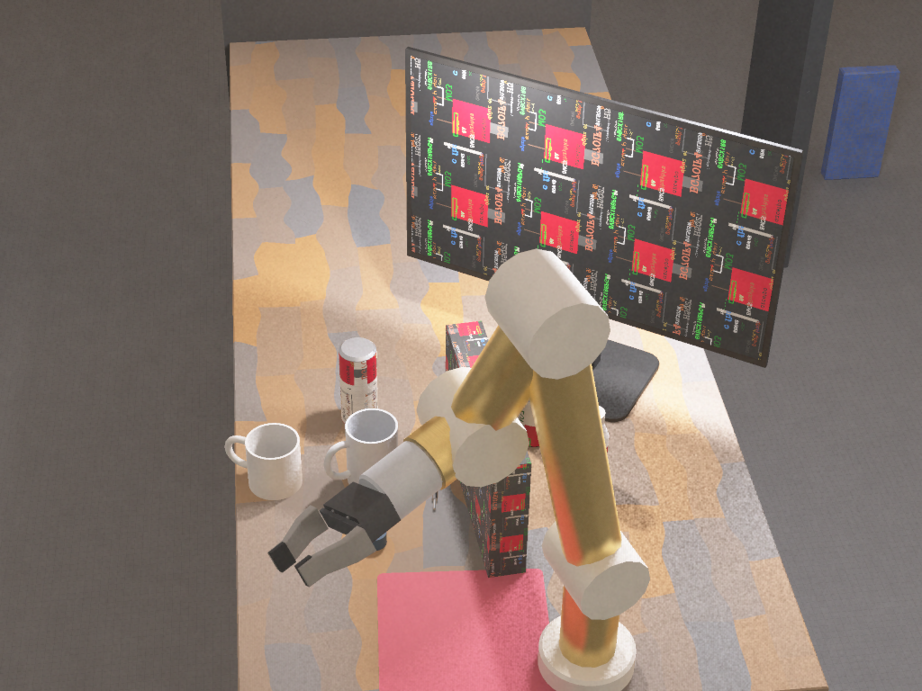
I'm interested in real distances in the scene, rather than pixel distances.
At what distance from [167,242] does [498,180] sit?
1.923 metres

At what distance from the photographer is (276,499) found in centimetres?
223.3

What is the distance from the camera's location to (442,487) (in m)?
1.758

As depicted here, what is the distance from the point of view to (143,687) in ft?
9.763

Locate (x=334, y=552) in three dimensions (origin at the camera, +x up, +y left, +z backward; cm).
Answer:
(-21.1, 12.8, -165.5)

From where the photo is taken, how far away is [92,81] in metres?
4.683

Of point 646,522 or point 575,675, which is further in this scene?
point 646,522

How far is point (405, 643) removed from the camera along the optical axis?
2037 mm

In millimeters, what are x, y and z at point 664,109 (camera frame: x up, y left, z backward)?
(667, -576, -4604)

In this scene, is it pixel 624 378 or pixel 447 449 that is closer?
pixel 447 449

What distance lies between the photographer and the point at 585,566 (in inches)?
72.84

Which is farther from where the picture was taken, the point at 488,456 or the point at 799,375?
the point at 799,375

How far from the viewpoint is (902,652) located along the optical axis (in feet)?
10.053

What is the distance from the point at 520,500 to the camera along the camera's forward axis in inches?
80.61

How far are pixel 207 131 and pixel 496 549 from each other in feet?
8.651

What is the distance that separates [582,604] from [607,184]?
638 millimetres

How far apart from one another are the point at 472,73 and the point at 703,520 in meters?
0.686
